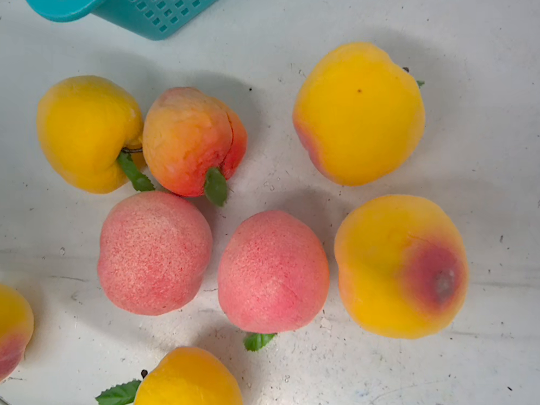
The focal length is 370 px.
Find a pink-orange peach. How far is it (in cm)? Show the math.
Pixel: (272, 279)
Edges: (219, 272), (329, 272)
Apparent size = 329 - 219 = 110 px
Actual size ≈ 6.7 cm
Depth = focal length · actual size / apparent size = 370 · 6.7 / 110 = 22.5 cm
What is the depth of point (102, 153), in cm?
24.7
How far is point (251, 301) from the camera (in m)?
0.209
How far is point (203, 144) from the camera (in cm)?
23.1
